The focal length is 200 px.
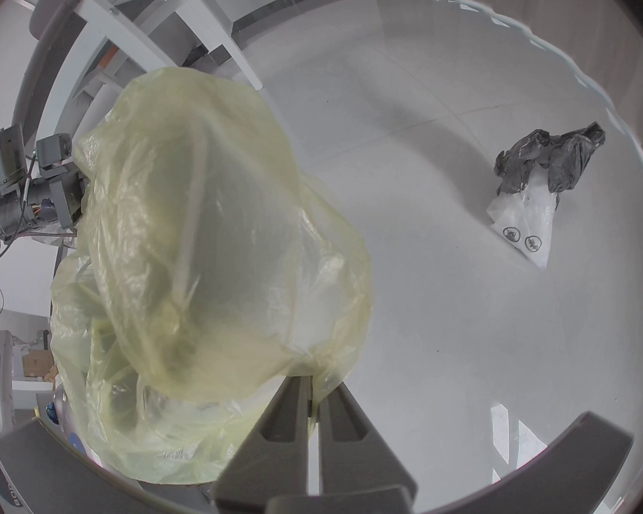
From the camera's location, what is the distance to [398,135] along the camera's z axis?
1.029 ft

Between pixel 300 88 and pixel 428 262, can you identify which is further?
pixel 300 88

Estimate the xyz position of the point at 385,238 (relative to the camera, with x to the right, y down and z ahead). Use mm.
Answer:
(92, -27, 282)

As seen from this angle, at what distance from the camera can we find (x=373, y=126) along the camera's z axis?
33.3 centimetres

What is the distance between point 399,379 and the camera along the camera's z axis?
22.9 centimetres

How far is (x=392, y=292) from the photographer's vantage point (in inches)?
10.29

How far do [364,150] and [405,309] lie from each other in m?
0.27

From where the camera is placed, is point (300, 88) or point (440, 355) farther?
point (300, 88)

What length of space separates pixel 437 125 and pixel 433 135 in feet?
0.10

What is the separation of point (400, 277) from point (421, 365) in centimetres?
12.1

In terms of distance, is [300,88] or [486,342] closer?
[486,342]

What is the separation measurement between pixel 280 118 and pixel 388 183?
1.069 ft

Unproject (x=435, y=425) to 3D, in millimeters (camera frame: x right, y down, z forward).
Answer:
(157, 224, 194)

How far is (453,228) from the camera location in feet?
0.83

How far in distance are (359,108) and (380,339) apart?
43.0 cm

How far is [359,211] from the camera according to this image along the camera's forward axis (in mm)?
304

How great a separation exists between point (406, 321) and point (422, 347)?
41mm

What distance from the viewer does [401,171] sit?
297 mm

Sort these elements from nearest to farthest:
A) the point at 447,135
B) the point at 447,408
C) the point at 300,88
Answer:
the point at 447,408
the point at 447,135
the point at 300,88

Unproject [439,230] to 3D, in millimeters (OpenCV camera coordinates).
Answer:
(167, -38, 259)

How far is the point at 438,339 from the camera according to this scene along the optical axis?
0.746 ft

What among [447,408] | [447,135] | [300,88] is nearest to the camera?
[447,408]

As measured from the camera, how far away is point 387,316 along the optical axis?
0.26 m
